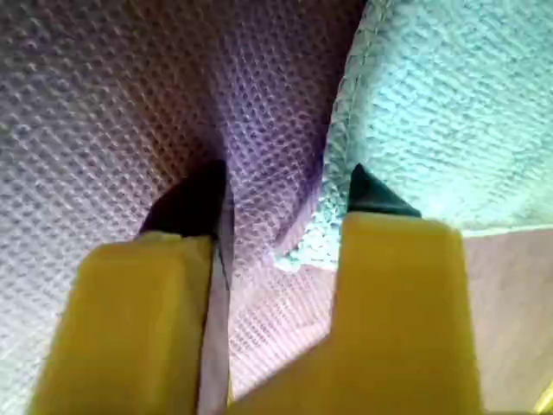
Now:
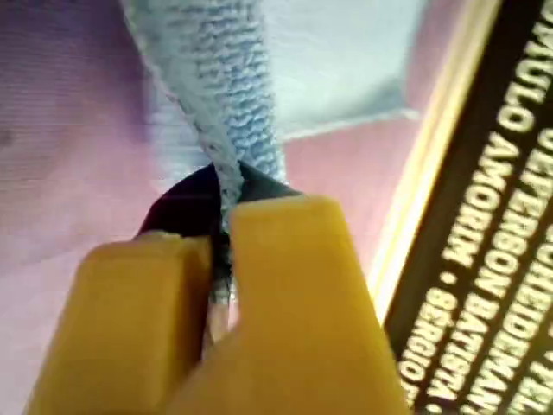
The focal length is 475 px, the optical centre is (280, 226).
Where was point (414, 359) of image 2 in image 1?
out of view
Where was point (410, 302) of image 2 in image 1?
out of view
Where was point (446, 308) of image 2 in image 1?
out of view
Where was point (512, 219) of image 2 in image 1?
out of view
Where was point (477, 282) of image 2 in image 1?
out of view
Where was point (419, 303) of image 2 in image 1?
out of view
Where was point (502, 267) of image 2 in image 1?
out of view
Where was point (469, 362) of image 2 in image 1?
out of view
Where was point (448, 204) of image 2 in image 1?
out of view
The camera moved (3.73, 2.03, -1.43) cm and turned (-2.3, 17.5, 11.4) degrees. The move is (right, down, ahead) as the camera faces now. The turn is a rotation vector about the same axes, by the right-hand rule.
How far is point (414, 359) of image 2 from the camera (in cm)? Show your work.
Match in image 1: out of view, so can't triangulate
Depth: about 59.5 cm
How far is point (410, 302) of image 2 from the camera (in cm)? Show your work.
Match in image 1: out of view, so can't triangulate
Depth: about 58.1 cm
